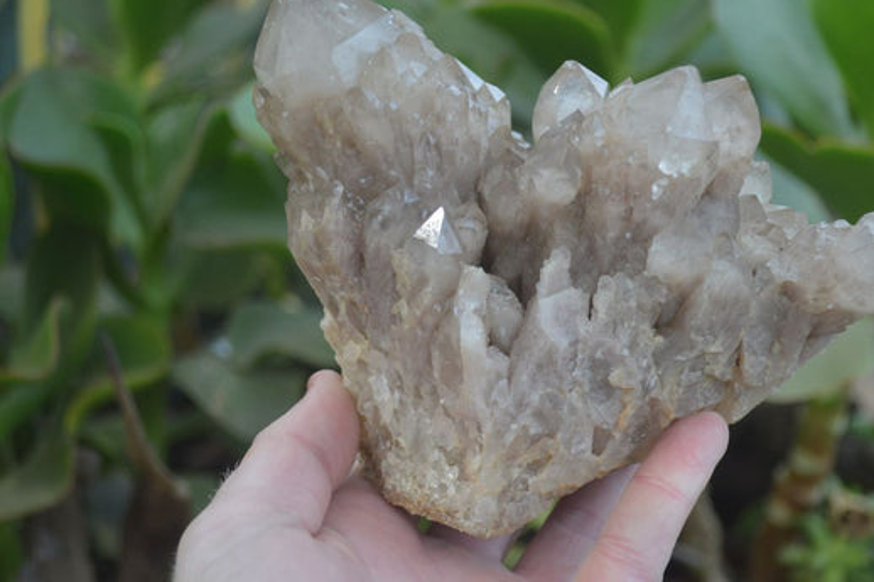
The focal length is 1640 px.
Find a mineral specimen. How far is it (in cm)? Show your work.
Pixel: (539, 257)
Endpoints: (260, 120), (802, 358)
Span in pixels = sqrt((802 - 260)^2 + (358 - 120)^2) = 592 px
Real span ≈ 14.3 cm
Depth = focal length * real span / span in pixels = 1640 * 14.3 / 592 = 39.6 cm
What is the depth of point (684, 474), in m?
0.40
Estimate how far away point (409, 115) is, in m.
0.39
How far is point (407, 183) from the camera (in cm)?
39.9
